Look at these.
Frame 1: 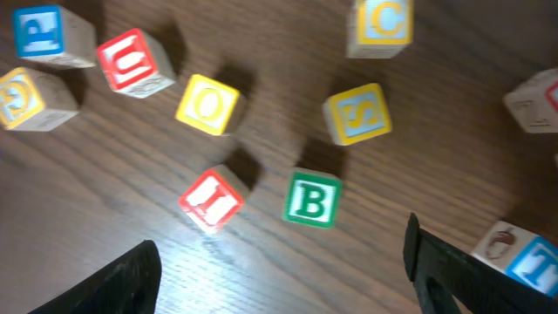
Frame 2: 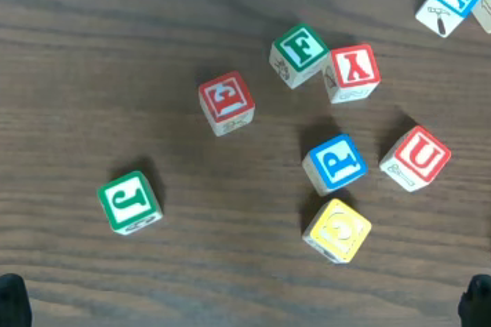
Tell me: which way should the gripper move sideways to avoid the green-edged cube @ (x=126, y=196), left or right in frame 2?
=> Right.
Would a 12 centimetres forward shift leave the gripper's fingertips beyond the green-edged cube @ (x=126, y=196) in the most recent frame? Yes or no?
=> No.
